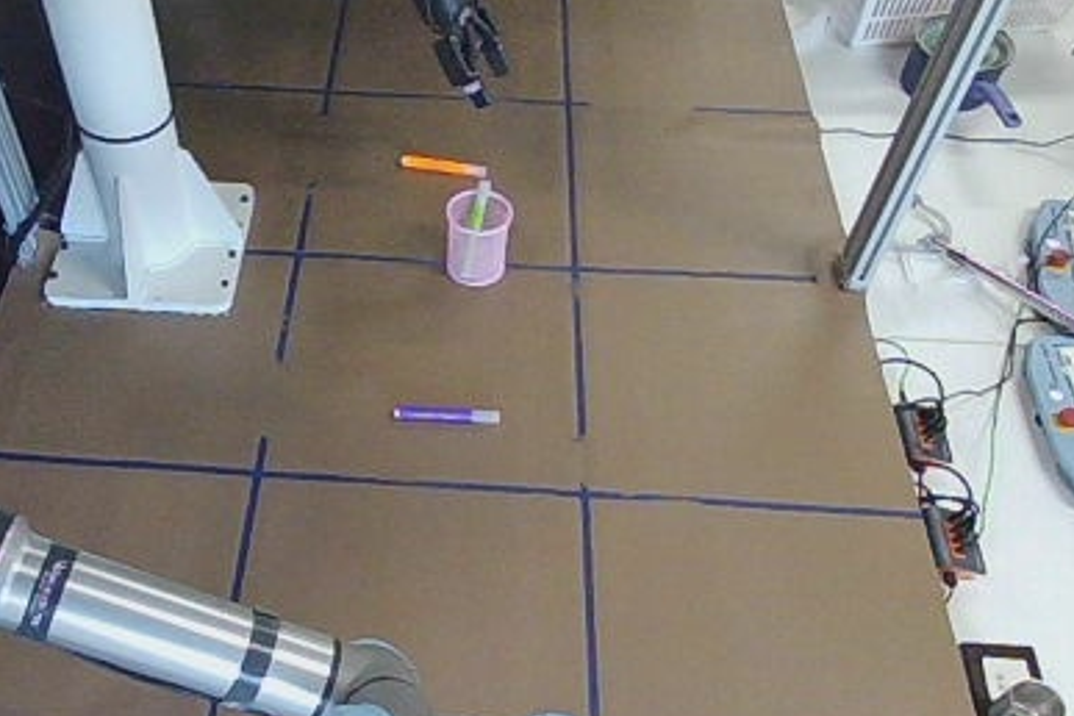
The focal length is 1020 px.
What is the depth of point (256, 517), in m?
1.22
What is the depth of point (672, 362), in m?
1.37
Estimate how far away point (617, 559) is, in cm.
118.7
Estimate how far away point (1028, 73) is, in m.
1.94
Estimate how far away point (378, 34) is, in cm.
181.9
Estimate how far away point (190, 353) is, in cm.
137.3
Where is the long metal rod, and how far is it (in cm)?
(975, 267), 158.9 cm
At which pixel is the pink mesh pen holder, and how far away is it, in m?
(475, 234), 1.455 m
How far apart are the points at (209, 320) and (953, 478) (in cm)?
102.6
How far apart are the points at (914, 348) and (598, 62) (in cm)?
72.5
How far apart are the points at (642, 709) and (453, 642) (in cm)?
21.1
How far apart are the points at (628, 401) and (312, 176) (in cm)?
62.9
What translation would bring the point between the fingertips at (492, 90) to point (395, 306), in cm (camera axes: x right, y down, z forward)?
-12.8, 27.1, 7.3
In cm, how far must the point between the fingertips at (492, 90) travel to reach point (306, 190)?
34.5
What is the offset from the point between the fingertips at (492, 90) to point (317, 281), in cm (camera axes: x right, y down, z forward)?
-23.8, 23.1, 9.9
